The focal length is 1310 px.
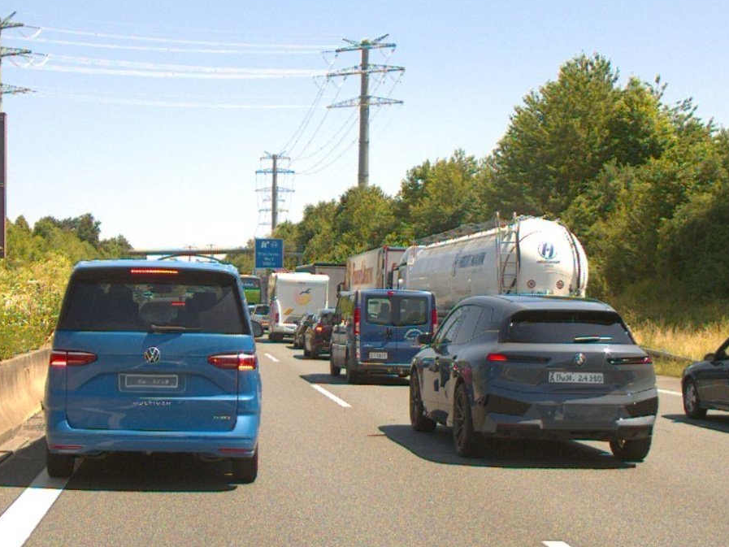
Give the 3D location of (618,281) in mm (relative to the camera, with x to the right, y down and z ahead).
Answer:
(12150, 391, 65082)

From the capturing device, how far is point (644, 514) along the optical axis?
10.3 m

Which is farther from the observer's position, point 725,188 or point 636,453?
point 725,188

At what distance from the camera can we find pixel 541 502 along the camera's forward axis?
1079cm

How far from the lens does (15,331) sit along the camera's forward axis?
56.7 feet

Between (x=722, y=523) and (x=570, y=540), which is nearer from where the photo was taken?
(x=570, y=540)

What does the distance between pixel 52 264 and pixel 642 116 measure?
53.5m

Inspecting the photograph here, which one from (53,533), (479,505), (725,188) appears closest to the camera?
(53,533)

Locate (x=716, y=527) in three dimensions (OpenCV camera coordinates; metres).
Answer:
(2.52, 1.75, 9.78)

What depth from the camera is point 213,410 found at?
10.8 m

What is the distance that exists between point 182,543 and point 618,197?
63823 mm

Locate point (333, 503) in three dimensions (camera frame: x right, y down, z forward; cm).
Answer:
(-24, 174, 1042)

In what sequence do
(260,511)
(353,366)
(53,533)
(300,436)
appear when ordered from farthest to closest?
(353,366)
(300,436)
(260,511)
(53,533)

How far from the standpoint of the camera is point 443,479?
1217 centimetres

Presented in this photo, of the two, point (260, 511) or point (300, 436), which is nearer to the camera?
point (260, 511)

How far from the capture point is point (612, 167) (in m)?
72.0

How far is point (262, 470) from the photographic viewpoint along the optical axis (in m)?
11.4

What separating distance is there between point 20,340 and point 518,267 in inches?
667

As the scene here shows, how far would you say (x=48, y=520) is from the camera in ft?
30.2

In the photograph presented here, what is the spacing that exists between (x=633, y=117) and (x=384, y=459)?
64518 mm

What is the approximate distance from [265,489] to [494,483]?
218cm

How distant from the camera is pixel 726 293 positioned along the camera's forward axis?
49629mm

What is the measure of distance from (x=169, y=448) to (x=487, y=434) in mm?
4231
